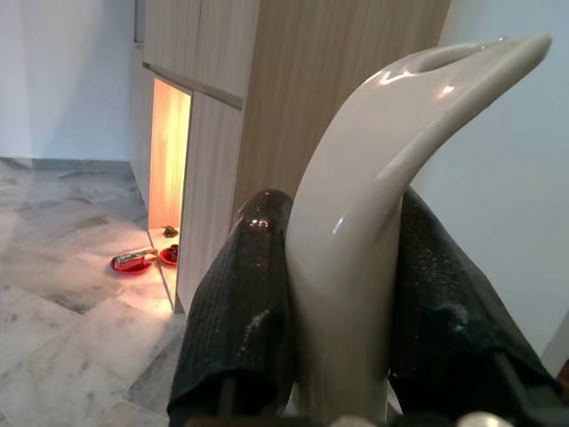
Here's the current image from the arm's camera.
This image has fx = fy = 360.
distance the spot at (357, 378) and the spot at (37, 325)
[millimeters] 1276 mm
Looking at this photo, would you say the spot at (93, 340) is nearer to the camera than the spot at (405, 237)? nope
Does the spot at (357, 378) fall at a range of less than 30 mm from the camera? nope
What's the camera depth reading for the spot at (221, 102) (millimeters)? 785 mm
